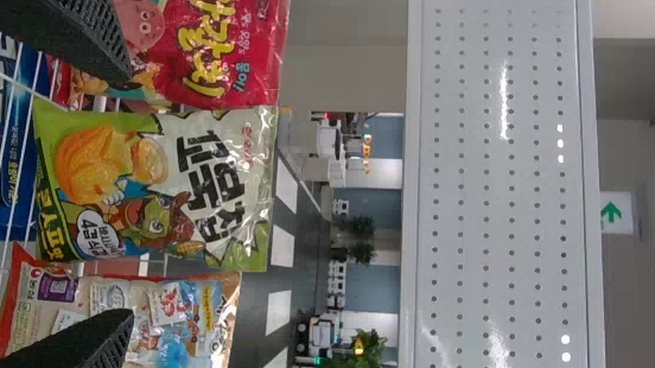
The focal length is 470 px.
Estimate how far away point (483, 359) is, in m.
0.438
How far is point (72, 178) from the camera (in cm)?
41.2
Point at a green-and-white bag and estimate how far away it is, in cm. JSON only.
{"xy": [157, 190], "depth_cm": 42.8}
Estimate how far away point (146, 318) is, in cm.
40.4
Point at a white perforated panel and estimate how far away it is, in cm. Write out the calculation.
Pixel: (501, 232)
Endpoints: (402, 226), (599, 226)
Size in the image = 599 - 402 = 197 px
True size: about 18.9 cm
Distance from the camera = focal length * true size / size in the image = 470 * 18.9 / 197 = 45.1 cm
